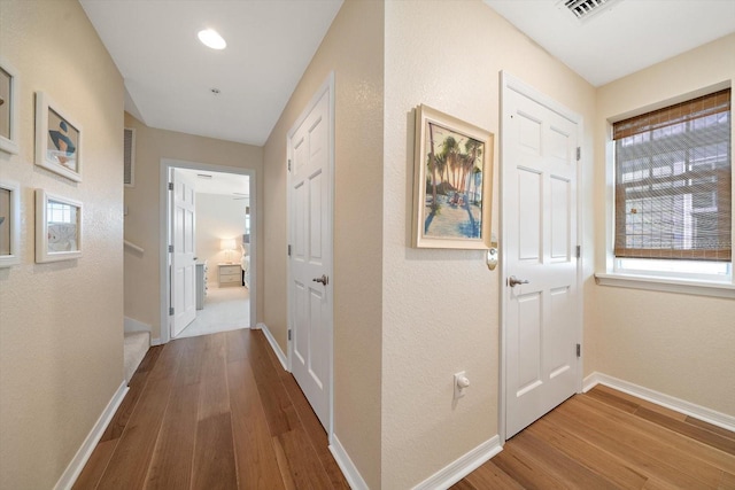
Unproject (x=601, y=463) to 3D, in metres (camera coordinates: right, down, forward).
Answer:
(1.23, 1.15, 1.33)

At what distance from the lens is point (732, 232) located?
1.55 m

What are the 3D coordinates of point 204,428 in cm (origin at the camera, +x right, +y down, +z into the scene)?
(-101, 114, 156)

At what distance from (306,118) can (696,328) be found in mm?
3012

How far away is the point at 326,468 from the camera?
4.24 ft

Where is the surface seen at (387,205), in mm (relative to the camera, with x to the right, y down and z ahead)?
(84, -162, 1046)

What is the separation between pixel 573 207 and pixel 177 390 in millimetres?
3313

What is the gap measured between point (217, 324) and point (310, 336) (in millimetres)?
2519

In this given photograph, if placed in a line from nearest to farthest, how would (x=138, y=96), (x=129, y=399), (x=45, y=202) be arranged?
(x=45, y=202) → (x=129, y=399) → (x=138, y=96)

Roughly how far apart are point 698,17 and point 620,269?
5.34 ft

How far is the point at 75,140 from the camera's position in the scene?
4.33ft

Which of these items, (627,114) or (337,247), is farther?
(627,114)

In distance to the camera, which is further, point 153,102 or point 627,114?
point 153,102

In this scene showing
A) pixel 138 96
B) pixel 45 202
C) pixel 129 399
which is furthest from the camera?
pixel 138 96

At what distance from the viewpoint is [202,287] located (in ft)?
14.4

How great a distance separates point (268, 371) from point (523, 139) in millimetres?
2675

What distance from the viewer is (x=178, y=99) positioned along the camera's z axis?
7.38ft

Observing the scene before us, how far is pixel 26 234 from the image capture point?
1007 mm

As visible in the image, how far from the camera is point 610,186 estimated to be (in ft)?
6.70

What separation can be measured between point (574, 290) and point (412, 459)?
5.47 ft

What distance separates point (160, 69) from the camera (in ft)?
6.18

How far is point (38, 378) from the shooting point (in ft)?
3.41

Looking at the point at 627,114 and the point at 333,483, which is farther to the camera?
the point at 627,114
